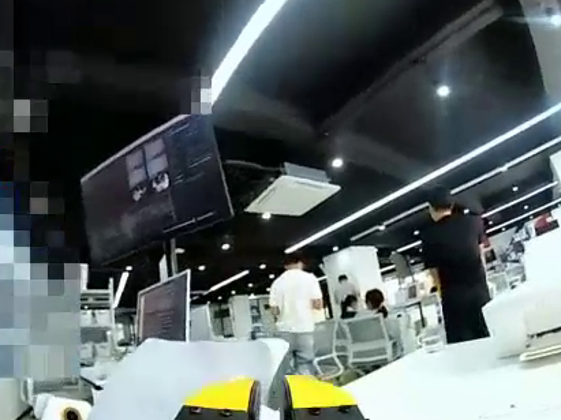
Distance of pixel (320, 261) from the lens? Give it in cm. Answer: Roughly 572.9 cm from the viewpoint.
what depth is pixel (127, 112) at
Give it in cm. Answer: Its depth is about 238.0 cm.
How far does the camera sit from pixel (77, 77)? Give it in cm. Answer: I'd say 183.8 cm.
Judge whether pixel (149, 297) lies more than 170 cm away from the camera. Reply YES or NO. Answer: NO
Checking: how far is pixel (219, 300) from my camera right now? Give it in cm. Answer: The depth is 509.0 cm.
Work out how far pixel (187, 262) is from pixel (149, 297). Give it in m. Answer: Roughly 4.691 m.
